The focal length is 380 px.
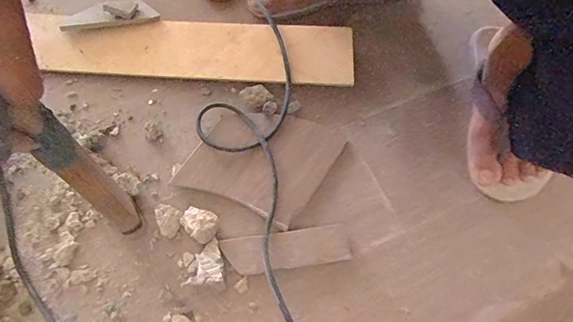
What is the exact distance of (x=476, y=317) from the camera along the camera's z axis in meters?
0.45

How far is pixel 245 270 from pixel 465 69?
449 millimetres

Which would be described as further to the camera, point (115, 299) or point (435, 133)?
point (435, 133)

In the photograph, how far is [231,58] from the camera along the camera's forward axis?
520 mm

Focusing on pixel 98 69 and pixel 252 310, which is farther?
pixel 98 69

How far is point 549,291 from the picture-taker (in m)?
0.47

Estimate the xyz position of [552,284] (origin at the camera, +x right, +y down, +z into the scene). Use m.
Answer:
(0.297, 0.138, 0.477)

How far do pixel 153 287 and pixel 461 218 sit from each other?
375mm

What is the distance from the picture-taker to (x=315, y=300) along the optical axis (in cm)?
43.7

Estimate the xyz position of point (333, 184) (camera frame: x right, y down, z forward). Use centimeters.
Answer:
(5.6, 2.8, 48.5)

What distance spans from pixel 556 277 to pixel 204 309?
40.1 cm

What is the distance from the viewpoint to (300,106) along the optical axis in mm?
504

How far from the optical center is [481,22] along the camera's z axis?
24.22 inches

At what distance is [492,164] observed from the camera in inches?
19.46

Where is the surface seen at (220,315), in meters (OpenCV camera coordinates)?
(-0.073, 0.166, 0.418)

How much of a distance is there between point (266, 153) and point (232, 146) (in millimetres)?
45

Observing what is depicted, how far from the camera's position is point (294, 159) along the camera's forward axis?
0.48 meters

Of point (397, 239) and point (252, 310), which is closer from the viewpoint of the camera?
point (252, 310)

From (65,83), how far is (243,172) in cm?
26.6

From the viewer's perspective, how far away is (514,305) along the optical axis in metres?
0.46

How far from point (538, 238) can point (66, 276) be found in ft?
1.80
